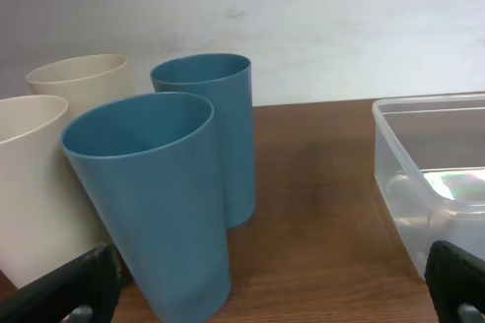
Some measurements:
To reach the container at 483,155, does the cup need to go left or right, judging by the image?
Right.
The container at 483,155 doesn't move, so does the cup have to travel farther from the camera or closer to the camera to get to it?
Farther.
